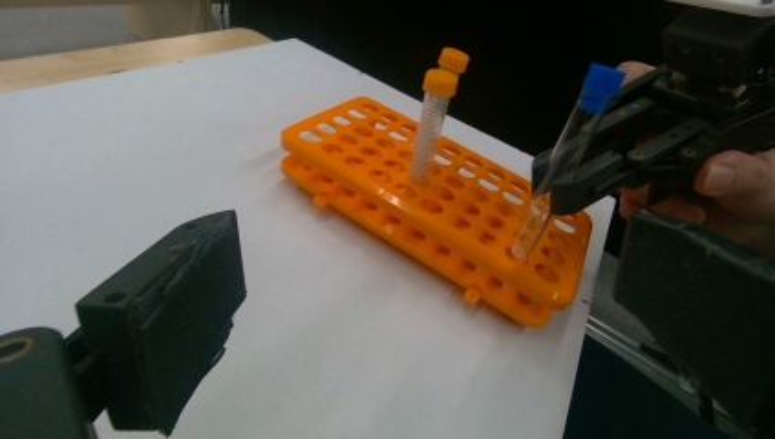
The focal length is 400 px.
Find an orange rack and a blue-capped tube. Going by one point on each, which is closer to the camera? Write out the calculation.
Orange rack: pixel (450, 218), depth ≈ 28.3 cm
Blue-capped tube: pixel (604, 77), depth ≈ 18.6 cm
Comparison: 18.6 < 28.3
Closer to the camera: blue-capped tube
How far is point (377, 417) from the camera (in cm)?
21.4
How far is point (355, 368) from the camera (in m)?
0.232
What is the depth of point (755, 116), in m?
0.199
